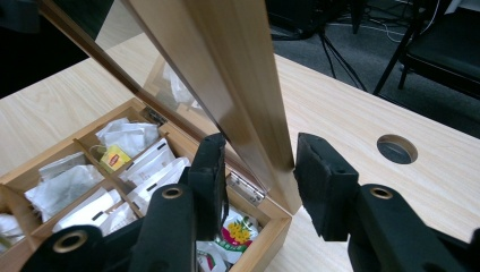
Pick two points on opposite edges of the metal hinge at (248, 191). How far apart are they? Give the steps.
True span ≈ 3.5 cm
Edges: (229, 177), (261, 201)
Span in the image = √((261 - 229)² + (201 - 177)²) = 40 px
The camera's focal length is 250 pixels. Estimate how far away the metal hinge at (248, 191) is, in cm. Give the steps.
Distance from the camera = focal length × true span / span in the image = 250 × 3.5 / 40 = 21.9 cm
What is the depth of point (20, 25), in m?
0.168
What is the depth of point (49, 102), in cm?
41.2
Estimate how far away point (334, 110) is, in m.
0.376
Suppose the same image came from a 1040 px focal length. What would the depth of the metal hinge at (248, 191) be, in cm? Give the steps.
Distance from the camera = focal length × true span / span in the image = 1040 × 3.5 / 40 = 91.0 cm
